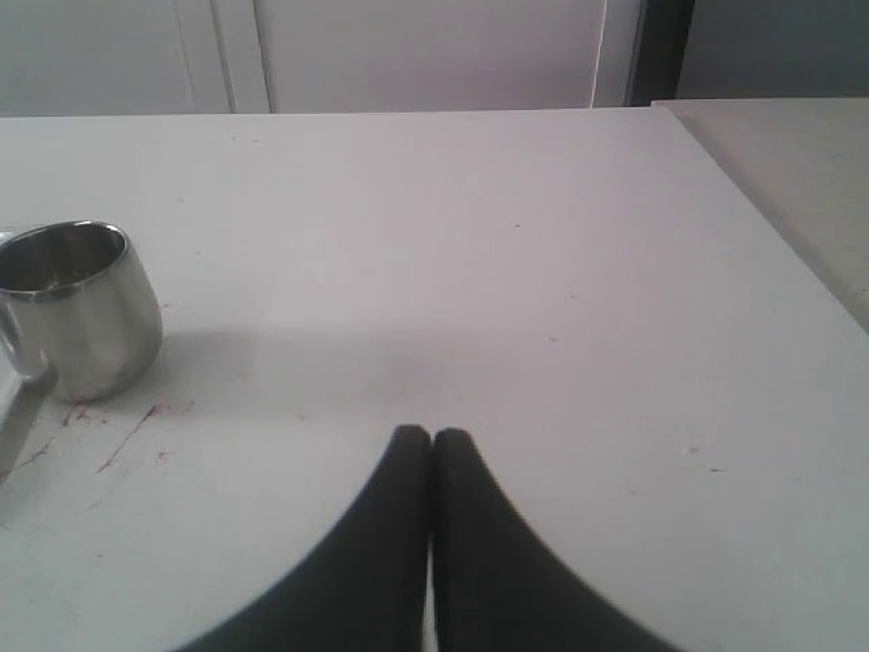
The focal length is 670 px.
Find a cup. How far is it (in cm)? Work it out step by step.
Position in the image: (79, 311)
Edge pixels: (80, 222), (80, 401)
Apparent size = 401 - 222 = 179 px
True size ≈ 9.8 cm
Distance = focal length × true size / apparent size = 670 × 9.8 / 179 = 36.7 cm
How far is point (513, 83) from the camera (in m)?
1.09
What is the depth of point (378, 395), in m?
0.38
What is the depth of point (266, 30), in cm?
101.4
